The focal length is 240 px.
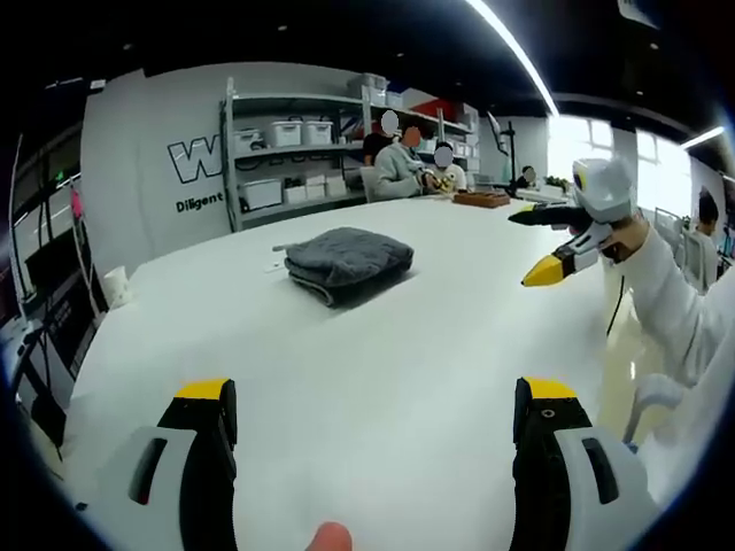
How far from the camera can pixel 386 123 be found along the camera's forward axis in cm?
204.8

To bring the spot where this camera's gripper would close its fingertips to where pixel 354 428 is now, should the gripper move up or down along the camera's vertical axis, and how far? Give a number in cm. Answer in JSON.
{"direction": "down", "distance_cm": 7.1}

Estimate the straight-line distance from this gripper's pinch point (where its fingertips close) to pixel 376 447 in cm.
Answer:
8.1

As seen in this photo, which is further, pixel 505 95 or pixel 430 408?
pixel 505 95

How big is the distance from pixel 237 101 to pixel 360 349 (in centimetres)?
234.0

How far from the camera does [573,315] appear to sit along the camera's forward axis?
10.31 inches

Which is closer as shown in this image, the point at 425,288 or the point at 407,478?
the point at 407,478

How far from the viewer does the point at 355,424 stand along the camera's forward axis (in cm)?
16.9

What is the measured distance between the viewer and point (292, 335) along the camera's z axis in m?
0.283

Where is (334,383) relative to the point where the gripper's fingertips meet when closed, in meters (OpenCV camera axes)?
(-0.032, 0.052, 0.087)

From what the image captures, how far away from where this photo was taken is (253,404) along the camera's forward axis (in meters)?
0.183

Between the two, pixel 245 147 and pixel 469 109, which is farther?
pixel 469 109

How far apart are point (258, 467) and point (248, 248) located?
0.667 m

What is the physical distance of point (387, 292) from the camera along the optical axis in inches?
14.80

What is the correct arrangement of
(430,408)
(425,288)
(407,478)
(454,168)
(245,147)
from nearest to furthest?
(407,478), (430,408), (425,288), (245,147), (454,168)

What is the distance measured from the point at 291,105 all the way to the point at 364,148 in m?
0.971

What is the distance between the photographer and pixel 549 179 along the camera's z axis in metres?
2.947

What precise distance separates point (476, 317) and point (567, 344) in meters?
0.133

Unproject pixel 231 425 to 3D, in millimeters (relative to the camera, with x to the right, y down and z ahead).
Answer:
(-63, 67, 79)

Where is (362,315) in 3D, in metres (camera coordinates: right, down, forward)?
(-0.013, 0.053, 0.322)

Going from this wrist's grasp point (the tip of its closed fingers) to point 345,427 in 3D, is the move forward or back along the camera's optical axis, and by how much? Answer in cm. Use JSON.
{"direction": "forward", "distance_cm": 4.2}

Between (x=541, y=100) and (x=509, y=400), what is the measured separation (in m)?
6.451

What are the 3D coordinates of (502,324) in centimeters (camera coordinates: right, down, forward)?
(16.6, 6.2, 27.3)

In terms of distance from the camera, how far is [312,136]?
2.022 meters

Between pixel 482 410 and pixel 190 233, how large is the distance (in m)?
2.762

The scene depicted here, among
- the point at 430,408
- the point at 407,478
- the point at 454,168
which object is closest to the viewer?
the point at 407,478

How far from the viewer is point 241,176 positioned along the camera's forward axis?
221.9 centimetres
